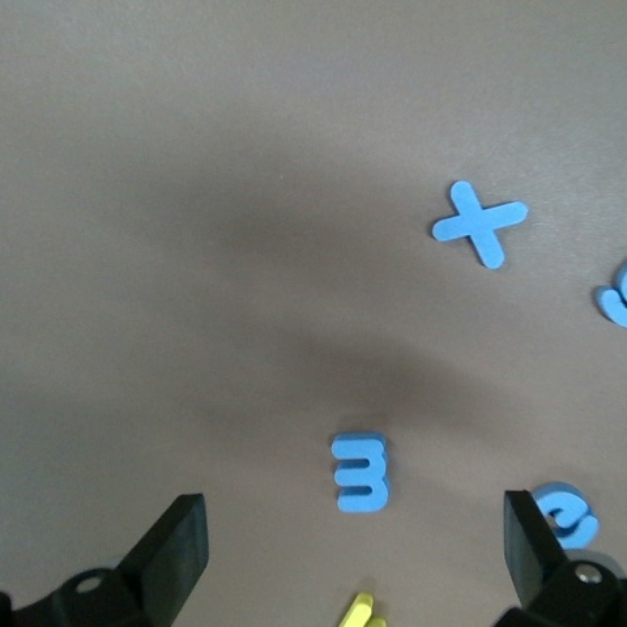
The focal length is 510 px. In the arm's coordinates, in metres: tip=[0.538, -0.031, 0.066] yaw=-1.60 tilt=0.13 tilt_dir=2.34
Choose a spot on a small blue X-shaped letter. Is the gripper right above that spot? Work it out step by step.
Small blue X-shaped letter: pixel (474, 222)
Where the gripper would land: (377, 415)
Gap right in the picture ~ 0.041 m
Gap up in the picture ~ 0.086 m
Picture right, in the arm's axes = (cos(yaw), sin(yaw)) = (cos(-1.60), sin(-1.60)) = (-0.029, -1.000)
Picture up, in the arm's axes = (-sin(yaw), cos(yaw)) = (1.000, -0.029)
Move = gap right * picture right + gap up * picture up = 0.041 * (-0.029, -1.000) + 0.086 * (1.000, -0.029) = (0.085, -0.043) m
Target = tip + move = (0.538, -0.031) + (0.085, -0.043) = (0.623, -0.074) m
Distance to move = sqrt(0.085**2 + (-0.043)**2) = 0.095 m
Lined up (within 0.02 m)? 0.095 >= 0.02, so no
